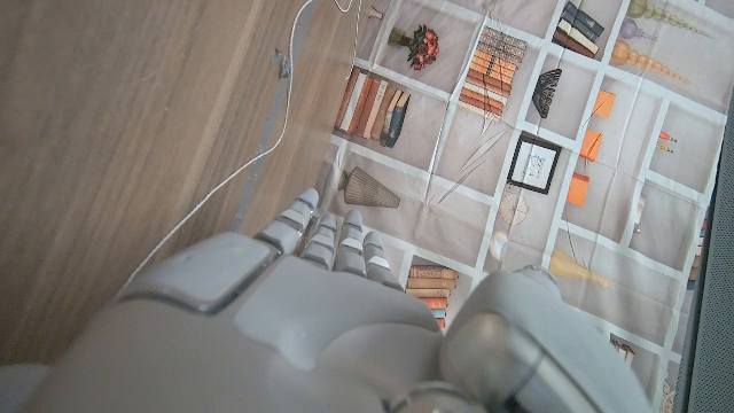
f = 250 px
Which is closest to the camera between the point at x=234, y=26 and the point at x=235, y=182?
The point at x=234, y=26 sits closer.
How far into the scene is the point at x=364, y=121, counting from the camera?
Close to 55.5 centimetres.
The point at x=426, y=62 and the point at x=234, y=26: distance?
It comes to 48.8 centimetres.
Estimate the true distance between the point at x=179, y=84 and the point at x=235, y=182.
~9.6 centimetres
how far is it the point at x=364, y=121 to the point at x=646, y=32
Estimated: 67.8 centimetres.
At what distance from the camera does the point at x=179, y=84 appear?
The camera is 14.5 centimetres from the point at x=179, y=84.
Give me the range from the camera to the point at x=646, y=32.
Approximately 58.6 centimetres.
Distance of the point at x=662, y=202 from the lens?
Roughly 57.0 centimetres from the viewpoint.
